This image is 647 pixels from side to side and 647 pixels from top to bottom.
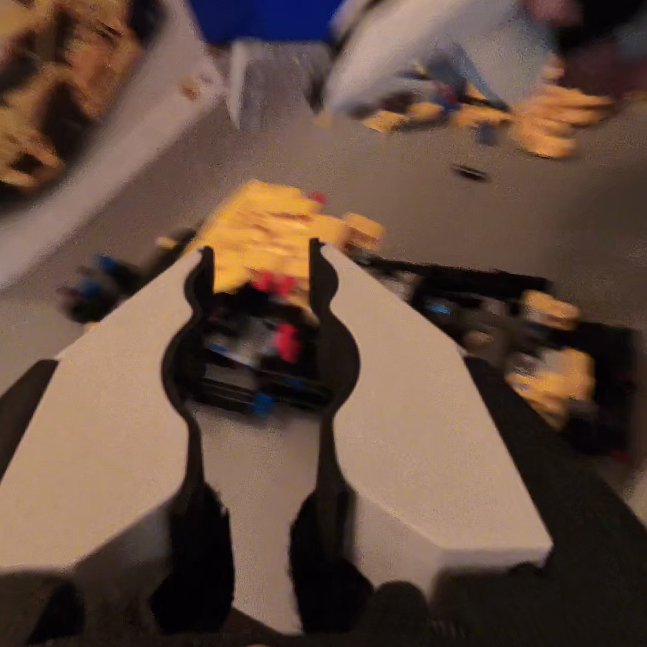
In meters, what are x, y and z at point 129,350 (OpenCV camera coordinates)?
(-0.034, 0.005, 0.093)

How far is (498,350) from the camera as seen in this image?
21.2 cm

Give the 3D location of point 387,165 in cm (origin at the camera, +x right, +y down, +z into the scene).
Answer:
(3.8, -10.0, 34.6)

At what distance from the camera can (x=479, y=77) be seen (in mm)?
183

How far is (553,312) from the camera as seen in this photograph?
0.720 feet

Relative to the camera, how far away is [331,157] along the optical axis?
362 millimetres

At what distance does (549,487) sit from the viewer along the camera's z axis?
7.7 cm

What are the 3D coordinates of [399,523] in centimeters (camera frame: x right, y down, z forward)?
(0.9, 2.5, 7.0)

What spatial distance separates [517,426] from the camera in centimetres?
8.5

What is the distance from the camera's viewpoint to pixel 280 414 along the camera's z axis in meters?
0.240

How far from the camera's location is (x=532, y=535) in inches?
2.78

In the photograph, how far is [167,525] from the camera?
0.223 ft
